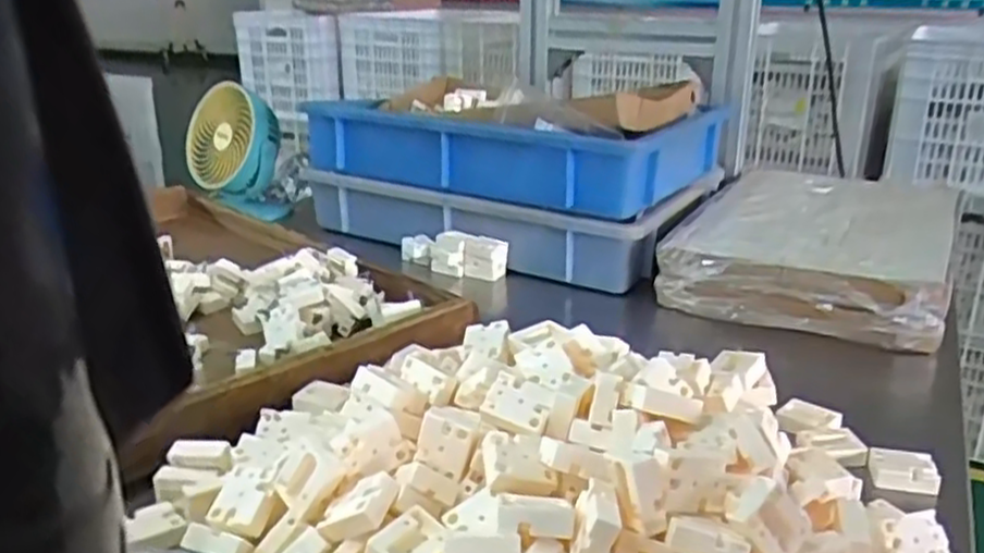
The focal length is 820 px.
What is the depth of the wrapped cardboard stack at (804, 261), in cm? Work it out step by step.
Edges: (655, 247), (950, 274)
True size ≈ 29.8 cm
Size in the image = √((950 − 655)² + (274 − 247)²) = 296 px
Depth = focal length × true size ÷ size in the image = 820 × 29.8 ÷ 296 = 82.6 cm
